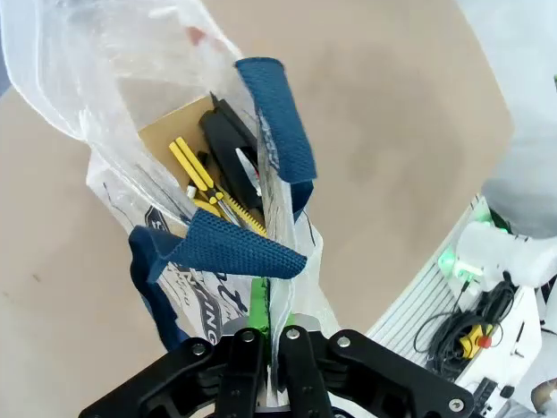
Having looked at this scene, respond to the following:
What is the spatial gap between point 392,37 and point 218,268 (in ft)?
1.55

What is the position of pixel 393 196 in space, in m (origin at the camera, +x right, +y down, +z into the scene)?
(0.172, -0.020, 0.460)

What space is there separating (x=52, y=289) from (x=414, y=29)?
651mm

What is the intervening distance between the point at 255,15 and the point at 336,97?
0.505 ft

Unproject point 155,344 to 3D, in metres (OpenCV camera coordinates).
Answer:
(-0.160, 0.172, 0.369)

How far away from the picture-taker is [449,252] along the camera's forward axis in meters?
0.68

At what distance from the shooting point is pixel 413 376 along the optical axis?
8.2cm

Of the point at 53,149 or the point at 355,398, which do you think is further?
the point at 53,149

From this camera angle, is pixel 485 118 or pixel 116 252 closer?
pixel 116 252

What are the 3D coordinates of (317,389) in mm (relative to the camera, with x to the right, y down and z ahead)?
(10, 49, 77)

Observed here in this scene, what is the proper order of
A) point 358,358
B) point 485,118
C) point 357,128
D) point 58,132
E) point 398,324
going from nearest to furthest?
1. point 358,358
2. point 58,132
3. point 357,128
4. point 485,118
5. point 398,324

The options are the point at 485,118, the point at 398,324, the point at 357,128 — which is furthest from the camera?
the point at 398,324

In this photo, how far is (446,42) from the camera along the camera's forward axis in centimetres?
47.3

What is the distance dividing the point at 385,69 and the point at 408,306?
0.51 m

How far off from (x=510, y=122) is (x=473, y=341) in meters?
0.57

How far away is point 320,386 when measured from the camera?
0.258ft

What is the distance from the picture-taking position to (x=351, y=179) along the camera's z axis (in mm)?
433

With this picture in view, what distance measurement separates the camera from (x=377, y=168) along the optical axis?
44.5 cm

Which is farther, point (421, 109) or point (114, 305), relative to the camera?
point (421, 109)

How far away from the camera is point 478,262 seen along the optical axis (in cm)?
62.9

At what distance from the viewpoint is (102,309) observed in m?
0.34

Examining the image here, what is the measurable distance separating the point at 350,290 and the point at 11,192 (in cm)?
47.6

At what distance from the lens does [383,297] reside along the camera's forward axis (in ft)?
1.56
